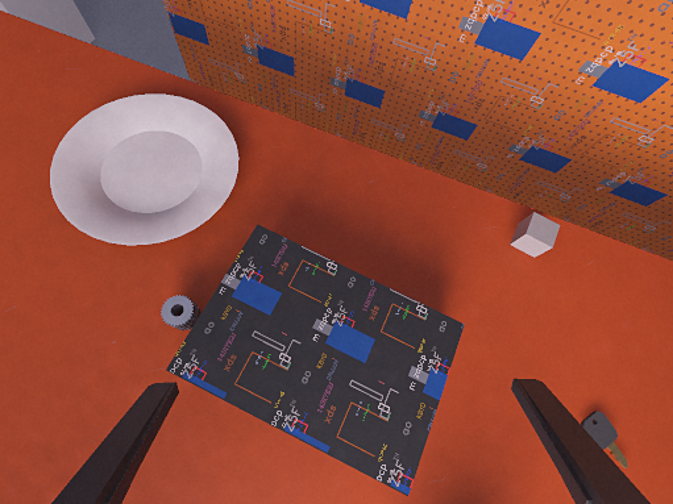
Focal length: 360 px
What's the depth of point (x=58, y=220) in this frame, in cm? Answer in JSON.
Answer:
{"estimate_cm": 29.1}
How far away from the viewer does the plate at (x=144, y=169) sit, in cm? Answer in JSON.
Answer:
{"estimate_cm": 31.1}
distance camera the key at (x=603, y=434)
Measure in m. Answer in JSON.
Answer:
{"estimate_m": 0.272}
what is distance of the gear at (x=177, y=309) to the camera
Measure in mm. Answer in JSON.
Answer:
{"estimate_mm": 265}
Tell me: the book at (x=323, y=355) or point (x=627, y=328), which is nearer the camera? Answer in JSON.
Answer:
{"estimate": "book at (x=323, y=355)"}
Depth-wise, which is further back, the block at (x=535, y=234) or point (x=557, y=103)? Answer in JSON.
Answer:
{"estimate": "point (x=557, y=103)"}
